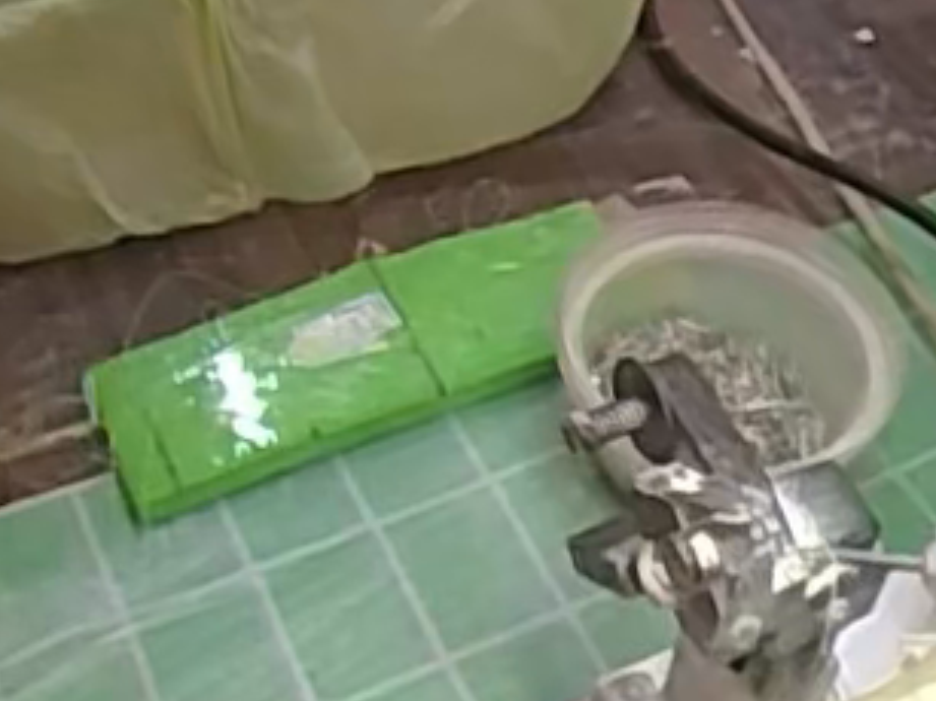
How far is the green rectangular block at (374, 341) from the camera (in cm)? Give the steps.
Opposite edges: (91, 419), (600, 224)
Real size ≈ 17.6 cm
Apparent size = sqrt((600 - 91)^2 + (419 - 224)^2) = 545 px
Focal length ≈ 1700 px
Distance from the camera = focal length * real size / apparent size = 1700 * 17.6 / 545 = 54.9 cm
